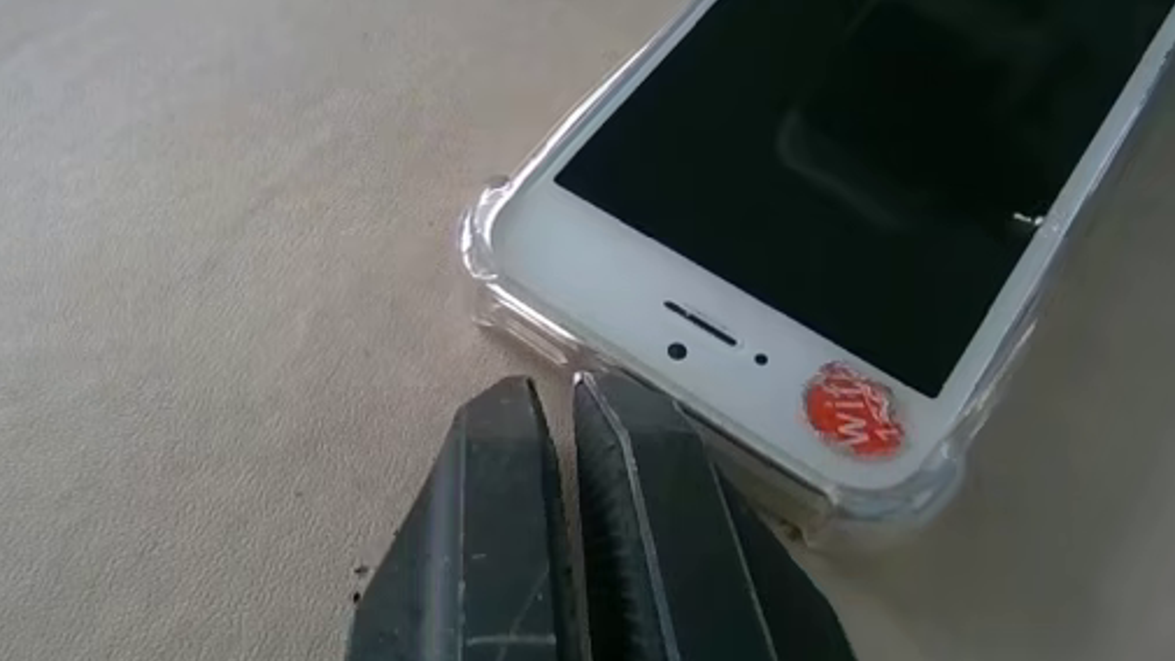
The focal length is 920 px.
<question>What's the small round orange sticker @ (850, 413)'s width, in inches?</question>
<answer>0.4 in</answer>
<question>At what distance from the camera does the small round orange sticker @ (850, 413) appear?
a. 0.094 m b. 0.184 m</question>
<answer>a</answer>
